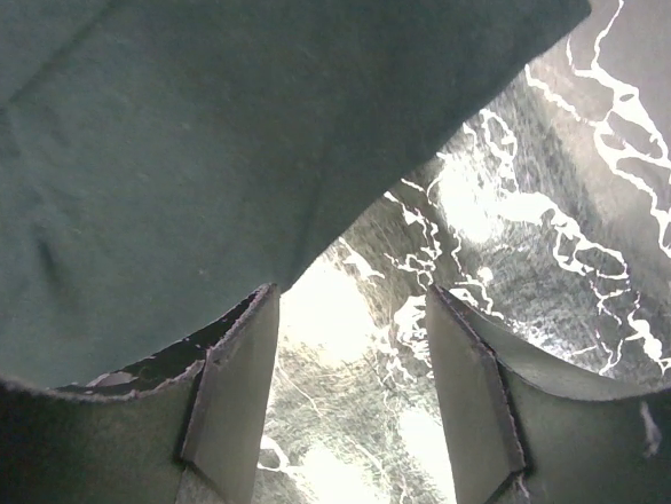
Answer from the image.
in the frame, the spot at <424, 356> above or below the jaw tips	below
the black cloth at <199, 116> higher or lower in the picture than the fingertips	higher
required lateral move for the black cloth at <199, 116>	left
